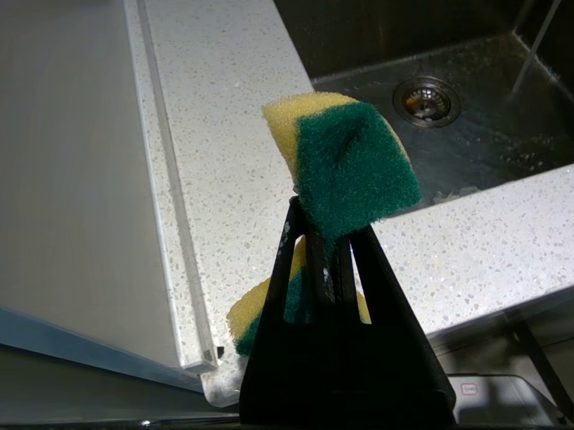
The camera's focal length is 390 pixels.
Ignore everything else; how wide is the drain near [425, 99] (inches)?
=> About 5 inches.
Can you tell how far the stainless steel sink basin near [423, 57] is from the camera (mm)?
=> About 715 millimetres.
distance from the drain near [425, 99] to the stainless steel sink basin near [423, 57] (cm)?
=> About 10 centimetres.
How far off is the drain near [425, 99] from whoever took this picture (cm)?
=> About 68 centimetres.
